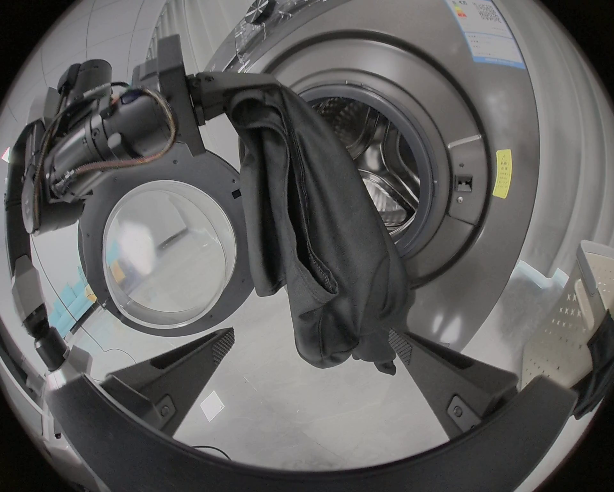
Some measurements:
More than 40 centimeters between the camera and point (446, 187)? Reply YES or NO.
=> NO.
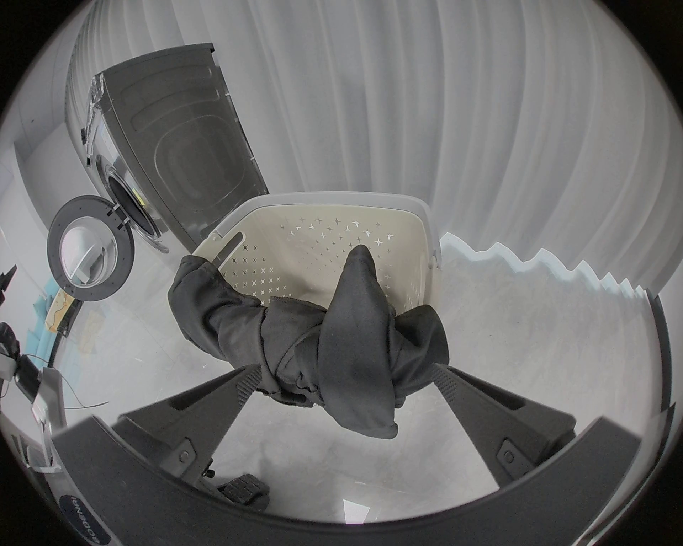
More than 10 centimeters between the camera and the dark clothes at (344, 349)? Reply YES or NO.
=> YES.
